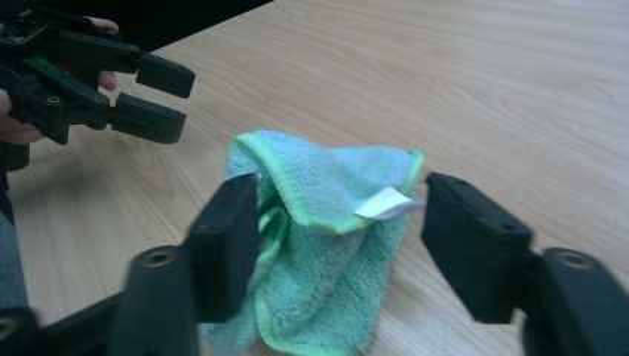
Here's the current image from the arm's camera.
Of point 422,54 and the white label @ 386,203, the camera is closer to the white label @ 386,203.
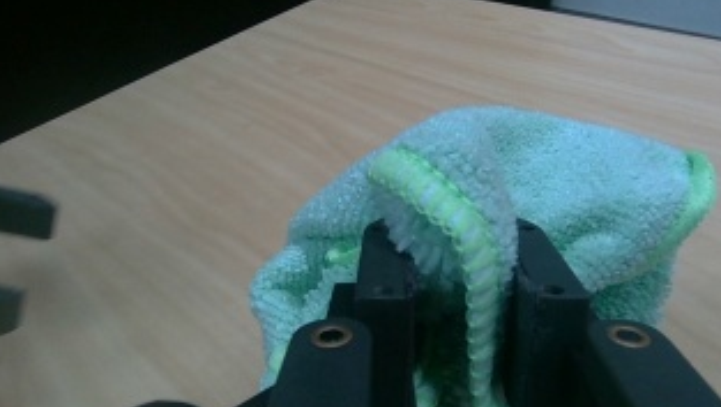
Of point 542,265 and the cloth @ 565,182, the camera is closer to point 542,265.
